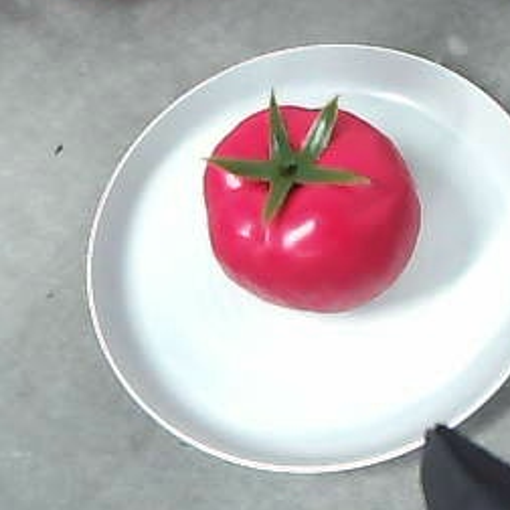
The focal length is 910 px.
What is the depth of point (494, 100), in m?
0.381
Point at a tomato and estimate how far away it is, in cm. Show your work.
Position in the image: (312, 199)
Opposite edges: (220, 146), (402, 271)
Apparent size = √((402 − 220)² + (271 − 146)²) = 221 px
Physical size ≈ 8.1 cm
Distance from the camera = focal length × physical size ÷ apparent size = 910 × 8.1 ÷ 221 = 33.4 cm
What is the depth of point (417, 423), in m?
0.328
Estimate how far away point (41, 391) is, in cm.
39.2
